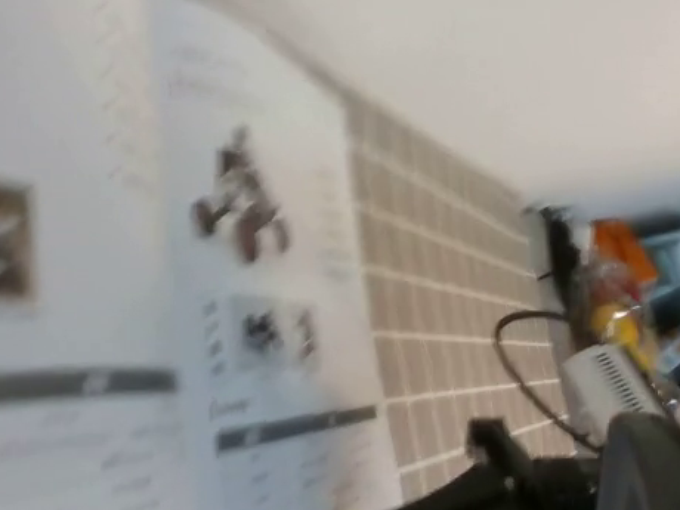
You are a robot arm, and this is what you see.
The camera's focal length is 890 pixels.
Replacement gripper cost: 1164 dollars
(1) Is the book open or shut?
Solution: Open
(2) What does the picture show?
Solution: A blurry, tilted view of printed pages with pictures on them, beside a grid-patterned surface with a cable and some colourful items at the right.
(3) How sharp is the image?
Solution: Very blurry
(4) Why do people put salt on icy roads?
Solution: Salt lowers the freezing point of water, which helps the ice melt.
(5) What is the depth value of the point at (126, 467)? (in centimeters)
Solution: 25.0
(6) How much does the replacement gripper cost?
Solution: The replacement gripper costs 1164 dollars.
